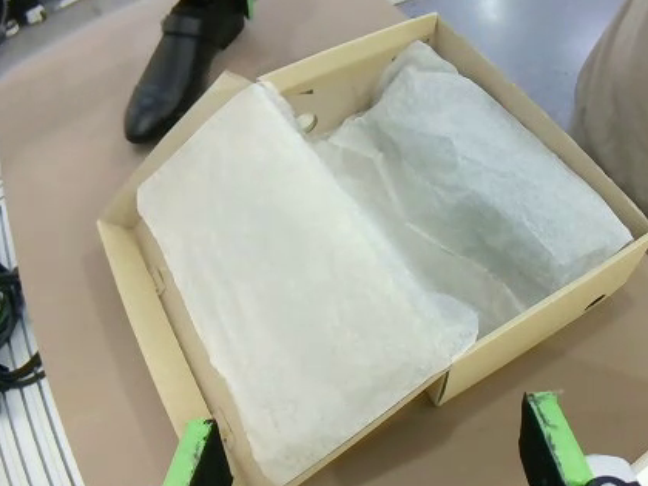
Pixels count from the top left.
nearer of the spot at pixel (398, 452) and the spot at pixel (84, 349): the spot at pixel (398, 452)
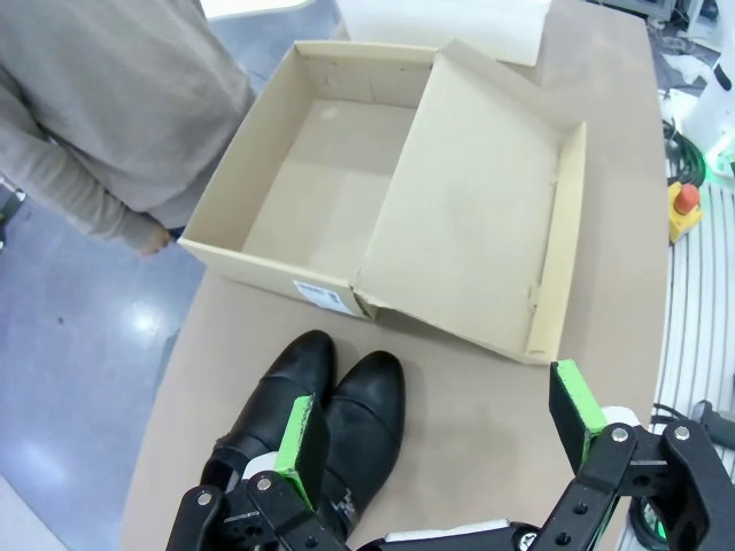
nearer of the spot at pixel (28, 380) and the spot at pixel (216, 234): the spot at pixel (216, 234)
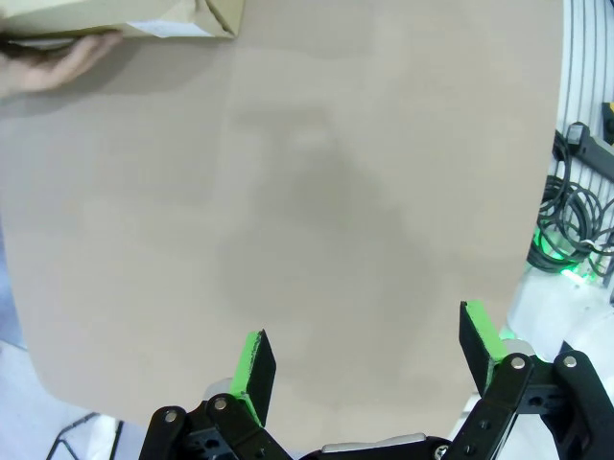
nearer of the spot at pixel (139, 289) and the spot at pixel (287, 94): the spot at pixel (287, 94)
